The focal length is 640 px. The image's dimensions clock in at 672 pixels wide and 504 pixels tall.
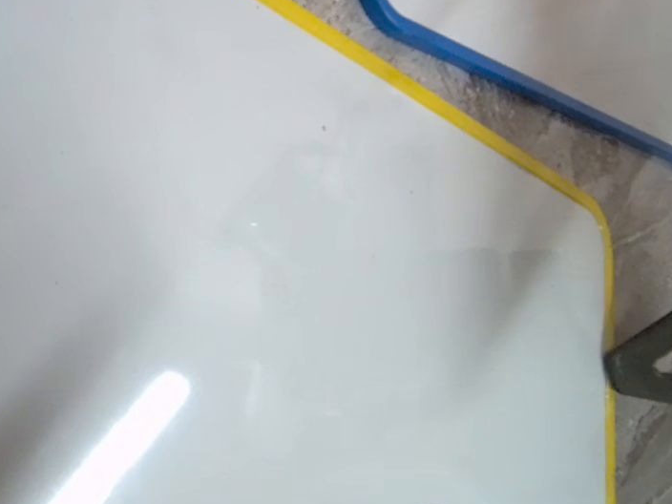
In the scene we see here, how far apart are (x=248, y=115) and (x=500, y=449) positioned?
0.14 meters

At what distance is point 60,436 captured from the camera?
0.404ft

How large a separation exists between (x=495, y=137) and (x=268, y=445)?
0.15m

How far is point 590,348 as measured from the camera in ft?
1.02

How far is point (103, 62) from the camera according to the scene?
0.13m

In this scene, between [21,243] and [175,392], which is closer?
[21,243]

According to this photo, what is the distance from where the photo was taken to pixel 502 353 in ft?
0.85

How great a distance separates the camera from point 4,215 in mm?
114

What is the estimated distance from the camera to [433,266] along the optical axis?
0.758ft

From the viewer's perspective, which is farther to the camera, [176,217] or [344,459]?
[344,459]

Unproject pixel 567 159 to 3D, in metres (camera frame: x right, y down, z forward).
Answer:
(0.086, -0.037, 0.311)

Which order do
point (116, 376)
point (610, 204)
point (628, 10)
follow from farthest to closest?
point (628, 10) → point (610, 204) → point (116, 376)

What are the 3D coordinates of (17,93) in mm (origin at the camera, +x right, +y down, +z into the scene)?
(-62, -30, 116)

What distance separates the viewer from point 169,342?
0.479ft

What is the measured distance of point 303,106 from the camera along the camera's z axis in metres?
0.19

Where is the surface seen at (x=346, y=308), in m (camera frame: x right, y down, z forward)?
(0.001, 0.015, 0.195)

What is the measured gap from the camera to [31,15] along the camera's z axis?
119 mm

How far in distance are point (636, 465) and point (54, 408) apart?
0.905 ft

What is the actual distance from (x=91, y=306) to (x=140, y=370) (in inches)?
0.73

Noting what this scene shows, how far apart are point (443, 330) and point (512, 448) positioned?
53 millimetres

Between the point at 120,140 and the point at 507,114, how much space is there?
6.96 inches

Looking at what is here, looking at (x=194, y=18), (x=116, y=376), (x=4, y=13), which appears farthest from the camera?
(x=194, y=18)

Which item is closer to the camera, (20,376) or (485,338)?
(20,376)
